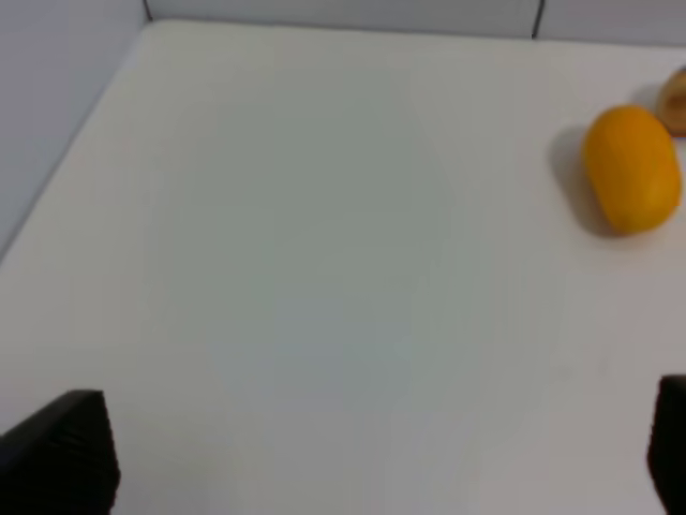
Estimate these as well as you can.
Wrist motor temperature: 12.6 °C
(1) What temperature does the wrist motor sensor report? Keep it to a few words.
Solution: 12.6 °C
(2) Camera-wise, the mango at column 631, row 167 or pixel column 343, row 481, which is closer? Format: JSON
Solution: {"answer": "pixel column 343, row 481"}
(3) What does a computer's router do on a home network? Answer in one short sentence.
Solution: It passes data between the home's devices and the internet.
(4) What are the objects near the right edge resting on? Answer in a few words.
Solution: On a white surface
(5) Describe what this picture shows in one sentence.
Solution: A mostly empty white surface with grey walls around it, an orange-yellow oval object and part of a brown object at the right, and black gripper fingertips at the lower corners.
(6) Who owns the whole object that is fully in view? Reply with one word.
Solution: Unknown
